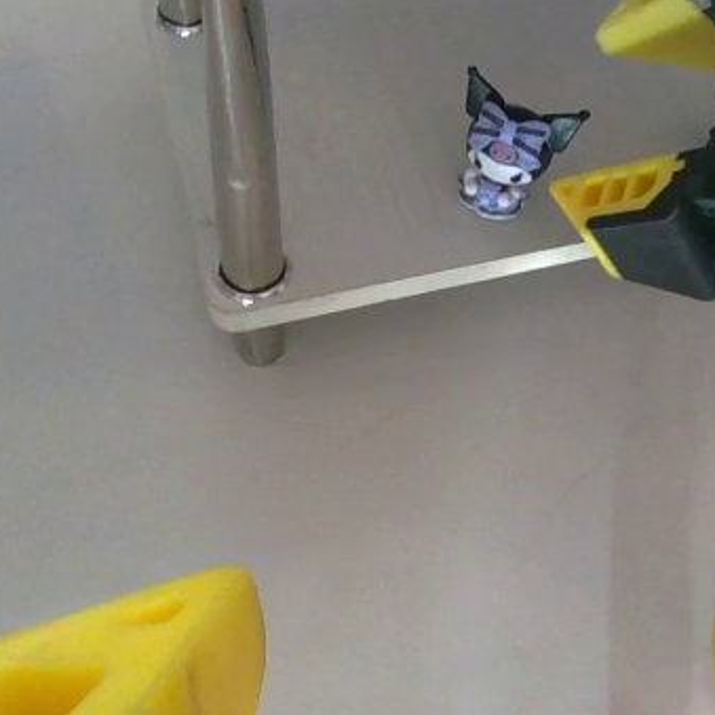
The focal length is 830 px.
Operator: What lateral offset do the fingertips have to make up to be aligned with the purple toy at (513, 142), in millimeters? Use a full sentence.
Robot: The left/right gap between the gripper fingers and the purple toy at (513, 142) measures 12 millimeters right.
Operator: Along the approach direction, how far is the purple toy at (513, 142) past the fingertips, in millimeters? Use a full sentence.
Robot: In the gripper's forward direction, the gap from the tips to the purple toy at (513, 142) measures 264 millimeters.
